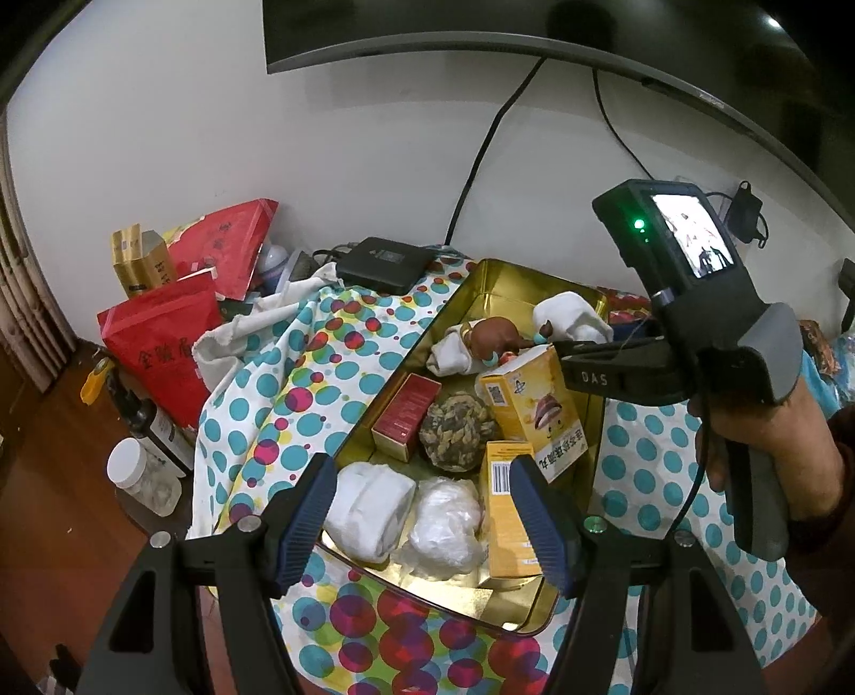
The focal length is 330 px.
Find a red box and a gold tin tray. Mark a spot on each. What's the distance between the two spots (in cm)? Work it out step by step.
Red box: at (396, 428), depth: about 22.6 cm
Gold tin tray: at (500, 288), depth: about 36.8 cm
Gap across the image: about 17.5 cm
Depth gap = 36.8 - 22.6 = 14.2 cm
Total distance = sqrt(gap across the image^2 + depth gap^2) = sqrt(17.5^2 + 14.2^2) = 22.5 cm
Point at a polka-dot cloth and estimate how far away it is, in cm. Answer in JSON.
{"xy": [642, 484], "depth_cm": 22.0}
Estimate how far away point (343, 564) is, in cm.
19.0
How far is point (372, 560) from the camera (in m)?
0.160
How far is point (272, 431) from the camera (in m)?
0.262
